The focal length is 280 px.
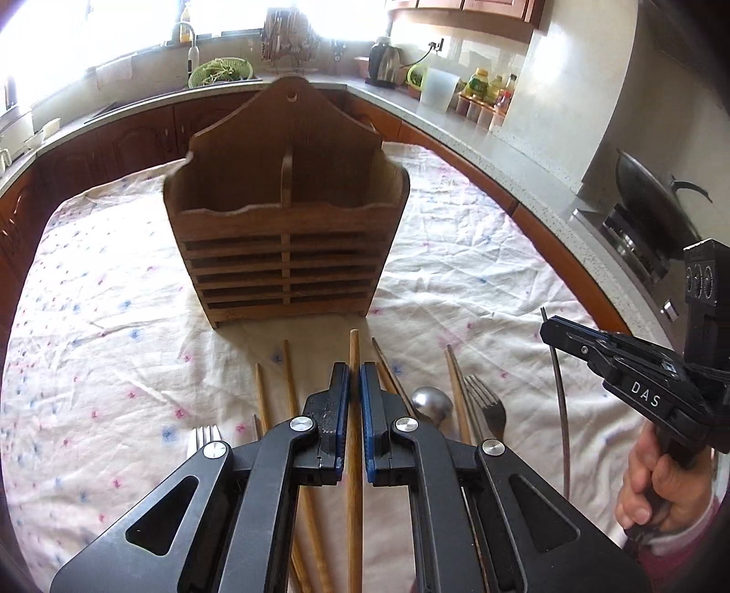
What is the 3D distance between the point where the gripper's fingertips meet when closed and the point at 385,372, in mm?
100

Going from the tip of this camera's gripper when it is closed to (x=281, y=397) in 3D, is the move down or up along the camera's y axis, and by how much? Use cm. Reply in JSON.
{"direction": "down", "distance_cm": 3.8}

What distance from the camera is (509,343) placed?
26.1cm

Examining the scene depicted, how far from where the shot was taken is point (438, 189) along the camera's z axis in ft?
1.488

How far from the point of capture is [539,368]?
246mm

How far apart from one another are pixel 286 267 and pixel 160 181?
0.350 m

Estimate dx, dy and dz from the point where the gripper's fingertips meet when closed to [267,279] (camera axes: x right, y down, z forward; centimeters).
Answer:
(-5.9, -4.9, 6.3)

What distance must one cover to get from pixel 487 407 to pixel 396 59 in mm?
1409

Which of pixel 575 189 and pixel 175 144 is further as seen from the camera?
pixel 175 144

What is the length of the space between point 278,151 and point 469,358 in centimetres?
23.9

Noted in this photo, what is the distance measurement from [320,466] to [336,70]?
1691mm

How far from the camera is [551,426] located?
20.3 cm

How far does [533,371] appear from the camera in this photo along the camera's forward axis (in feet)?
0.795

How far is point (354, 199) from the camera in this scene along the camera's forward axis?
0.694ft

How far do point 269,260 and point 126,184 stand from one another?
390mm

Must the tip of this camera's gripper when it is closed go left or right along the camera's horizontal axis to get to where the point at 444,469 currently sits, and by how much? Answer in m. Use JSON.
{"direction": "right", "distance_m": 0.022}

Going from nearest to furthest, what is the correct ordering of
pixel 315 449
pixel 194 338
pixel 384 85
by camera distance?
pixel 315 449 → pixel 194 338 → pixel 384 85

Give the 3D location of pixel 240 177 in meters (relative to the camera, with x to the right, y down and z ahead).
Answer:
(-0.080, -0.088, 0.178)

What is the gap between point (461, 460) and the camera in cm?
6.2

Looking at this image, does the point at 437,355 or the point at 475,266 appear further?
the point at 475,266

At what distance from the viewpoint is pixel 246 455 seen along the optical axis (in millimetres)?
65

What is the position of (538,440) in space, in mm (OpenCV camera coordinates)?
(174, 131, 194)

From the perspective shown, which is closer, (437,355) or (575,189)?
(437,355)

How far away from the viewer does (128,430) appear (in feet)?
0.485

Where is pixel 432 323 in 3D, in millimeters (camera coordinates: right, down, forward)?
(79, 23, 264)

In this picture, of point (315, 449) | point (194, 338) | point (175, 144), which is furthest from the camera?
point (175, 144)

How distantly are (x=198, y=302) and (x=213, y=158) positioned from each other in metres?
0.131
